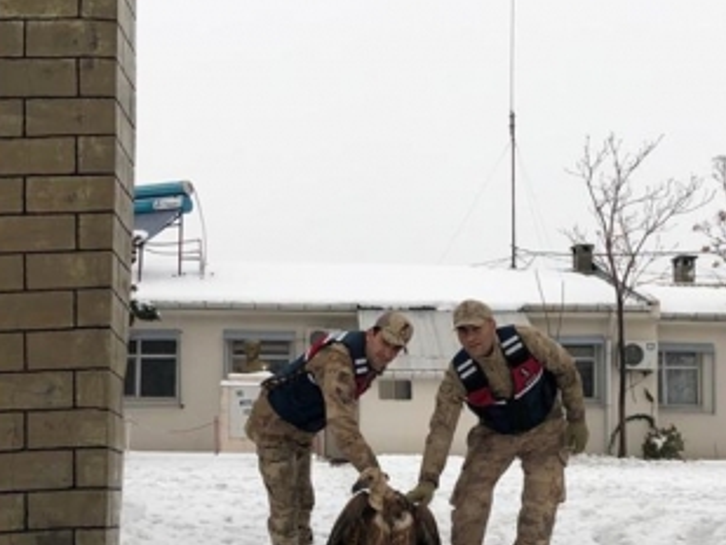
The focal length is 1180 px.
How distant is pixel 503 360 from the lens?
5922 millimetres

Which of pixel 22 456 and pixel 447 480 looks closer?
pixel 22 456

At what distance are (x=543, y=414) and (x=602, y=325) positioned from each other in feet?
60.1

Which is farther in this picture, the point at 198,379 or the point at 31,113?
the point at 198,379

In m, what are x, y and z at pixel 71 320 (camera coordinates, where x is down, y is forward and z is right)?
(0.26, 6.36, -1.51)

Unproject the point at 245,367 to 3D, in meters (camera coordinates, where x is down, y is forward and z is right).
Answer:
(1.68, 20.91, -2.04)

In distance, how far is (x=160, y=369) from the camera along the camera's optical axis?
75.9 ft

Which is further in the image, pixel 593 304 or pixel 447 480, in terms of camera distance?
pixel 593 304

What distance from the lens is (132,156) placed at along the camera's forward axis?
23.0 feet

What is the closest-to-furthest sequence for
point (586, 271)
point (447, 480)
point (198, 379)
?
1. point (447, 480)
2. point (198, 379)
3. point (586, 271)

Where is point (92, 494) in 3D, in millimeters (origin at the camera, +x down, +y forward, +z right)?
(1162, 6261, -1400)

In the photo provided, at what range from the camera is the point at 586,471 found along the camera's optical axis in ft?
51.7

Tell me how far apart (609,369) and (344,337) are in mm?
18409

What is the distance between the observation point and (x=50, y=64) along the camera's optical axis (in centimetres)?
657

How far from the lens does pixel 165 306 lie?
22.9 metres

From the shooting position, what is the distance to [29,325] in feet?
20.9

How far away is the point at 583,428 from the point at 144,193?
20353 mm

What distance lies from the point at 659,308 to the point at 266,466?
18614mm

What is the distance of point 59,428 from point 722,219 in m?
23.4

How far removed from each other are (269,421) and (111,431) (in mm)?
878

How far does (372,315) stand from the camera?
22.8 meters

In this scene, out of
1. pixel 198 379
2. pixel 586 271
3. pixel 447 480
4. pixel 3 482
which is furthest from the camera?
pixel 586 271

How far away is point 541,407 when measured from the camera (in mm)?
6012
